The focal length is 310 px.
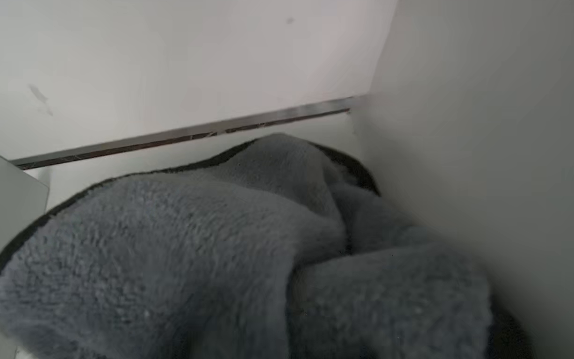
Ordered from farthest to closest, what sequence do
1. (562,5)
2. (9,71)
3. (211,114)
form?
(211,114)
(9,71)
(562,5)

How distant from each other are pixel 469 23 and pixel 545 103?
2.7 centimetres

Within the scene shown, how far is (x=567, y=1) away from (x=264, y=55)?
7.9cm

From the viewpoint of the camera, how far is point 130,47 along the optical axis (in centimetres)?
10.1

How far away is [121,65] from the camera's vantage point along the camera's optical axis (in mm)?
106

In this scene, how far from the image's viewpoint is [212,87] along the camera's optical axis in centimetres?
12.5

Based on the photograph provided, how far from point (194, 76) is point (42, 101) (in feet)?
0.196

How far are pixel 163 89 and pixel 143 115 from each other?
0.018 m

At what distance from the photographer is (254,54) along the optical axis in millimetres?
116

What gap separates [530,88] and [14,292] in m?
0.132

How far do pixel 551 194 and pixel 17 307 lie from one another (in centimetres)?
13.1

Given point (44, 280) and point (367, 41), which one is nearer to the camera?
point (44, 280)

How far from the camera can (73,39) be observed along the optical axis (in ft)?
0.305

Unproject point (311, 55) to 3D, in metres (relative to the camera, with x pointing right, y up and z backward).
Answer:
(0.008, 0.043, -0.122)

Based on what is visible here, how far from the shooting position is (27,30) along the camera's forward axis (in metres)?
0.087

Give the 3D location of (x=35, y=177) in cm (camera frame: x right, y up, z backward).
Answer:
(-14.2, 0.1, -15.8)

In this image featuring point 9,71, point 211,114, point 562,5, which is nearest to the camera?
point 562,5

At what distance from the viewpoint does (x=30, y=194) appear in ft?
0.468

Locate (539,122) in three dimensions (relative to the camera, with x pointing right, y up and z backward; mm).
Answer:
(53, 11, -76)

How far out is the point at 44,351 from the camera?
3.04 inches

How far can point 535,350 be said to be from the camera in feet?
0.289

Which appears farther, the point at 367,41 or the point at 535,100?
the point at 367,41

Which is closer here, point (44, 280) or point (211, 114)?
point (44, 280)
